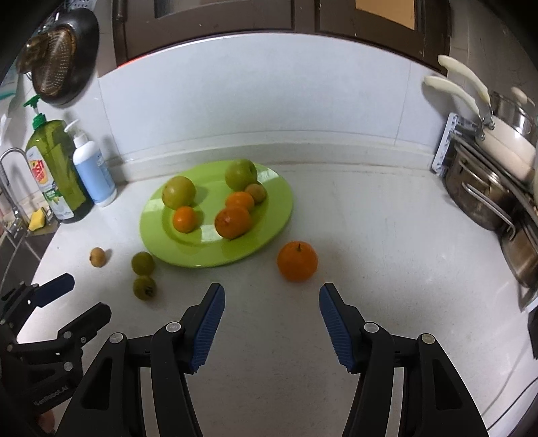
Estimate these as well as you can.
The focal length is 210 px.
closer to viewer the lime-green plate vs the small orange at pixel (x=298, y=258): the small orange
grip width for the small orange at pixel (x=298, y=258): 4 cm
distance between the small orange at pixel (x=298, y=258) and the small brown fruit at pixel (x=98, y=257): 27 cm
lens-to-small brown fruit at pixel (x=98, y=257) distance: 21 cm
